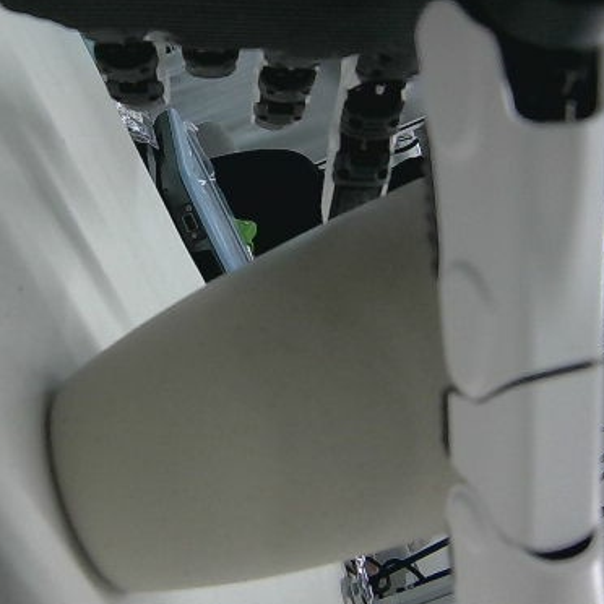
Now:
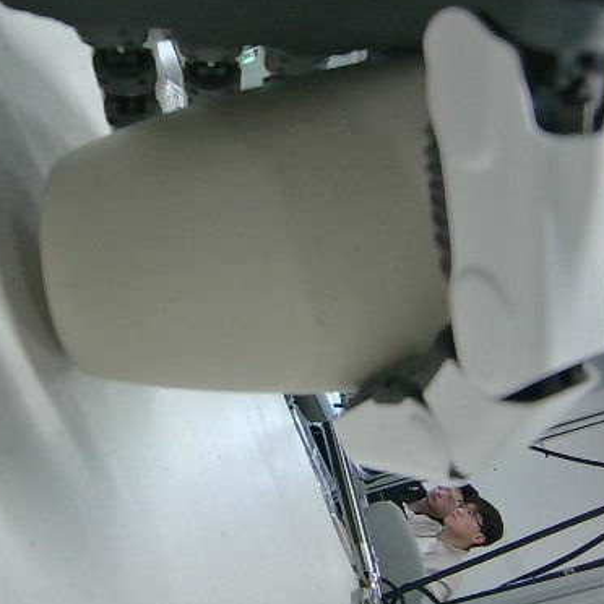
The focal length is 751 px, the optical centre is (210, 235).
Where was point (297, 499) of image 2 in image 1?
hidden
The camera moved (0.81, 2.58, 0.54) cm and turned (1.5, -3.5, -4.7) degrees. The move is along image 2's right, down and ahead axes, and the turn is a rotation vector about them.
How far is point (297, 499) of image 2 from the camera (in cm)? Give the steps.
Match in image 1: hidden, so can't triangulate
Estimated depth ≈ 45.9 cm
